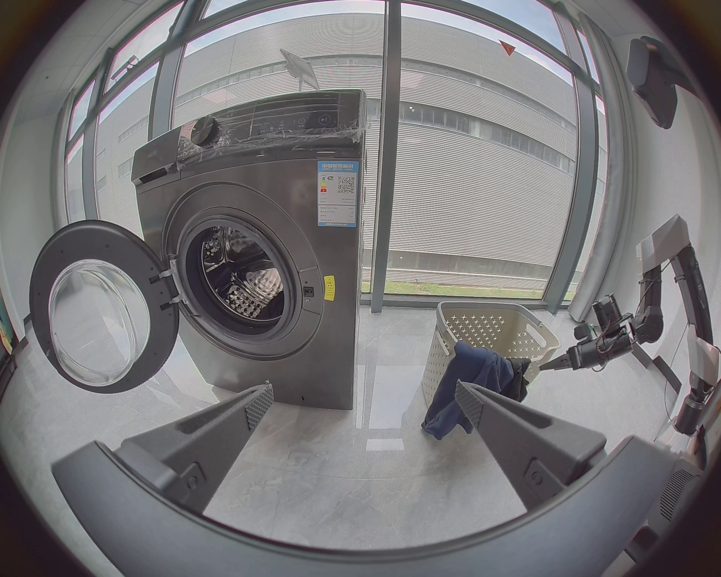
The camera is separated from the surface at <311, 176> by 29.0cm.
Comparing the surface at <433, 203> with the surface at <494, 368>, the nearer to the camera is the surface at <494, 368>.
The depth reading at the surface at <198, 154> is 25.6cm.
